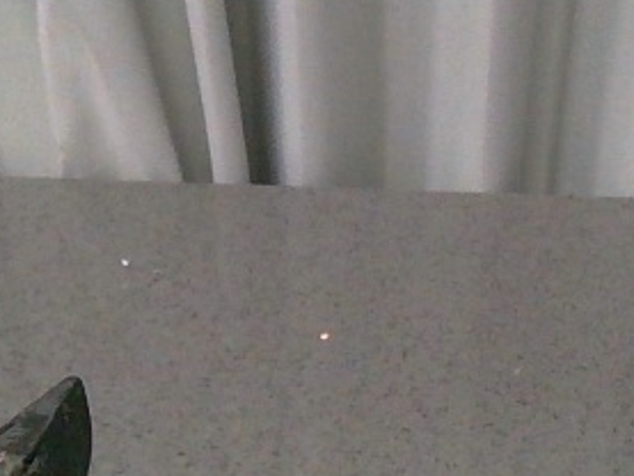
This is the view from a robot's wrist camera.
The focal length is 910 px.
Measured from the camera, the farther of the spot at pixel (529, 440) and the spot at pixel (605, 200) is the spot at pixel (605, 200).
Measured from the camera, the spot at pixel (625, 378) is 50.9 cm away.
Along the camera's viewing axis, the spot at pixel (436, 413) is 49.4 cm out.
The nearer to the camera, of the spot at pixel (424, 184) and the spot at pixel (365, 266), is the spot at pixel (365, 266).
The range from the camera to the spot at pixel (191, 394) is 51.6 cm.
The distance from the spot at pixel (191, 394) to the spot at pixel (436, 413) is 13.6 cm.
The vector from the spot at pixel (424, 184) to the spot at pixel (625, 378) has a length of 27.1 cm.
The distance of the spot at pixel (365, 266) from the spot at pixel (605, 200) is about 20.0 cm.
